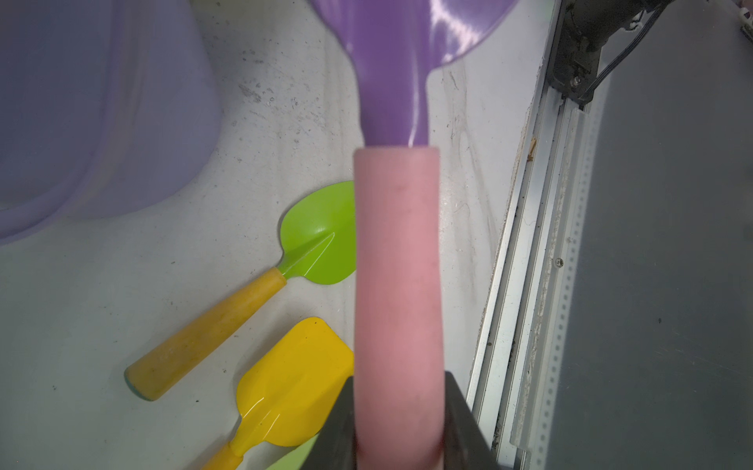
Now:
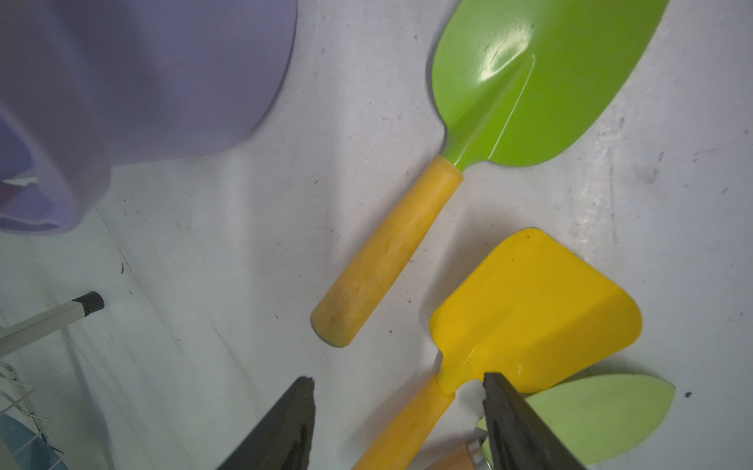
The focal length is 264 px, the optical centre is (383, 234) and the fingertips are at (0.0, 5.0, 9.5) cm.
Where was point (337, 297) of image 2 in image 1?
[164, 351]
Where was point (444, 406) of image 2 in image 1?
[232, 467]
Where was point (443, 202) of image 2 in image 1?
[270, 295]
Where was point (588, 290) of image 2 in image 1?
[344, 360]
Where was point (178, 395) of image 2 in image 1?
out of view
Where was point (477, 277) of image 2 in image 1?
[281, 349]
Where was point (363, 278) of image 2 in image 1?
[194, 338]
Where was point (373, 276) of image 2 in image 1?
[204, 337]
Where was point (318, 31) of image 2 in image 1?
[216, 175]
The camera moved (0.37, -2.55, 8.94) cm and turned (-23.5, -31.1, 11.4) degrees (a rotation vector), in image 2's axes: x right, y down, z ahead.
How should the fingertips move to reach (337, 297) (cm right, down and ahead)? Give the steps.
Same point in image 1: (164, 351)
Lens distortion: small
Without the rotation = (164, 351) rotated by (23.5, 31.1, -11.4) degrees = (362, 240)
Parallax in y = 240 - 297 = -57 px
Pixels from centre = 240 - 234 = 6 px
Depth = (focal length * move down - pixels from centre * move ahead) / parallax = (264 * (-2.55) - 6 * 8.94) / (-57) = (-673.2 - 53.64) / (-57) = -726.84 / (-57) = 12.8 cm
Right of the camera ≈ -2.2 cm
Down from the camera ≈ 2.8 cm
From the fingertips = (right, down, depth) - fingertips = (-2.2, 2.8, 12.8) - (0.0, 5.0, 9.5) = (-2.2, -2.2, 3.3) cm
Would the fingertips close on that exact spot? no
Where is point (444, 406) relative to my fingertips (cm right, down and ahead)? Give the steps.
Same point in image 1: (232, 467)
Lens distortion: small
Without the rotation = (232, 467) rotated by (23.5, 31.1, -11.4) degrees = (428, 313)
Parallax in y = 313 - 406 = -93 px
Pixels from centre = 313 - 234 = 79 px
Depth = (focal length * move down - pixels from centre * move ahead) / parallax = (264 * (-2.55) - 79 * 8.94) / (-93) = (-673.2 - 706.26) / (-93) = -1379.46 / (-93) = 14.8 cm
Right of the camera ≈ 3.4 cm
Down from the camera ≈ 9.0 cm
From the fingertips = (right, down, depth) - fingertips = (3.4, 9.0, 14.8) - (0.0, 5.0, 9.5) = (3.4, 4.0, 5.3) cm
Would the fingertips close on that exact spot? no
